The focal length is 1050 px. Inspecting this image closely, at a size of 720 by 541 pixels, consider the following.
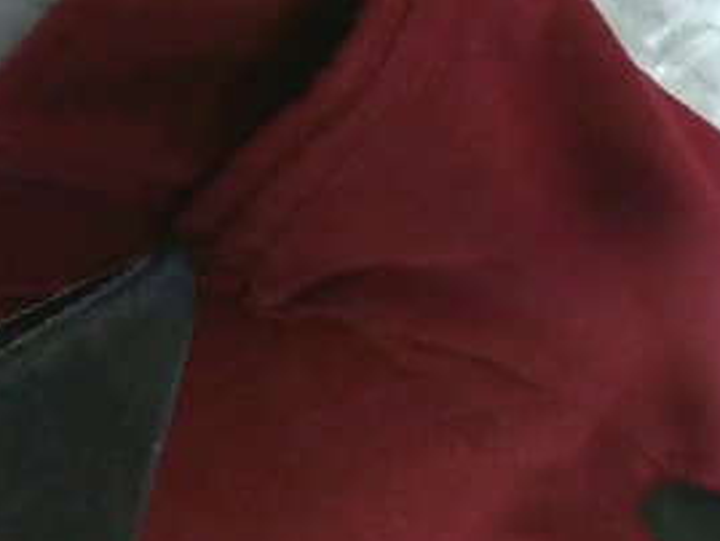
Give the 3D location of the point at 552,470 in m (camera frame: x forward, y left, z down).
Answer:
(0.211, -0.039, 0.040)

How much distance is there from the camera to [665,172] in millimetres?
180

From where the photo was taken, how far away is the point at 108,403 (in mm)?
130

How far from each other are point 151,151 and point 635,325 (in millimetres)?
96

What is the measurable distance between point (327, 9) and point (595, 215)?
6.3 cm

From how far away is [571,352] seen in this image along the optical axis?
19.0cm

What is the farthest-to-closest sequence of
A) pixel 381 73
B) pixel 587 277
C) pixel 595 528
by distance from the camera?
pixel 595 528
pixel 587 277
pixel 381 73

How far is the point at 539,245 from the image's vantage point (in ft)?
0.575

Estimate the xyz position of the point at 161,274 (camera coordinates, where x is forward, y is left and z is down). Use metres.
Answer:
(0.144, 0.025, 0.000)

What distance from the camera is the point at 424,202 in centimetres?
16.1

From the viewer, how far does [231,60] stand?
5.69 inches

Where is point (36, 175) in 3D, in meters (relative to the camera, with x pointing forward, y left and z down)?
(0.142, 0.041, -0.013)

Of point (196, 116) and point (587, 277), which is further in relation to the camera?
point (587, 277)

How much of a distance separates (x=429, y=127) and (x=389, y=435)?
0.062 m

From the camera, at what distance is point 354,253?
161 millimetres

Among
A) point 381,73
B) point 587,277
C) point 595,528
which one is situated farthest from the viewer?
point 595,528

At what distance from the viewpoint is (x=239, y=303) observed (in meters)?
0.167

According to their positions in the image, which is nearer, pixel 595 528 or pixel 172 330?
pixel 172 330

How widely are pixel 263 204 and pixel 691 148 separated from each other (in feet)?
0.268

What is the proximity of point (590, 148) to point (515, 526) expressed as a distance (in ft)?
0.279

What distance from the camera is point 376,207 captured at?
15.9 cm

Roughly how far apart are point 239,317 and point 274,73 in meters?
0.041
